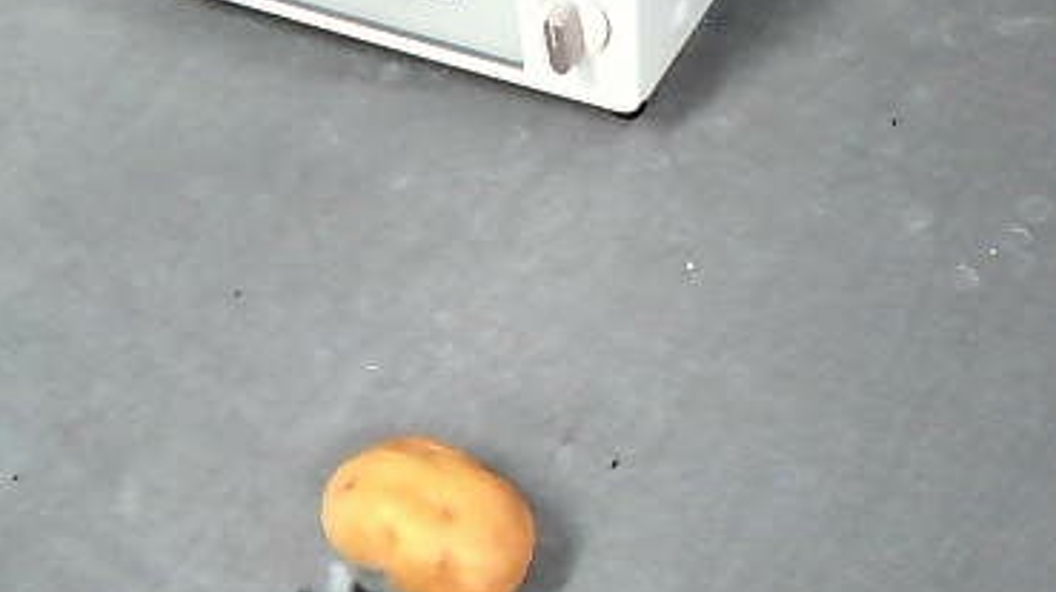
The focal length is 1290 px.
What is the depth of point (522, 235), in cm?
64.4
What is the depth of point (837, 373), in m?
0.568
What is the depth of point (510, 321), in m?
0.618
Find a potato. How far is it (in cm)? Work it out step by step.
Position in the image: (413, 507)
Edge pixels: (336, 473), (528, 569)
Apparent size = √((528 - 336)² + (569 - 473)²) = 215 px
True size ≈ 8.7 cm
Distance from the camera = focal length × true size / apparent size = 1290 × 8.7 / 215 = 52.2 cm
